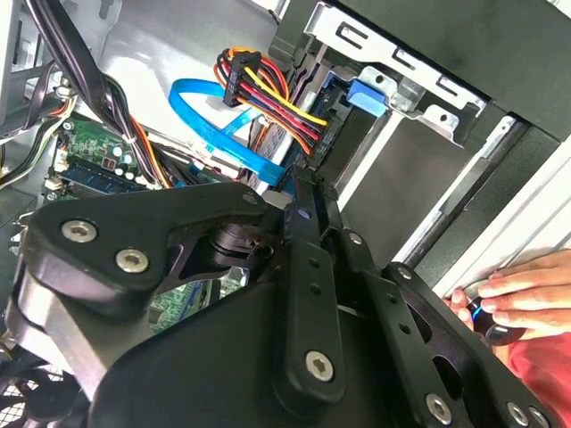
**Where along the depth axis is the red sleeve at pixel (535, 366), counting from the camera (cm)? Number only.**
64.8

**Tell me the distance from the camera to the spot at (100, 292). Measure in cm. Number only.**
6.4

**Give the depth of the spot at (107, 242) relative to the camera. Measure in cm. Number only.**
7.0

**Determine whether the spot at (524, 102) is positioned farther from the camera than the spot at (219, 248).**
yep

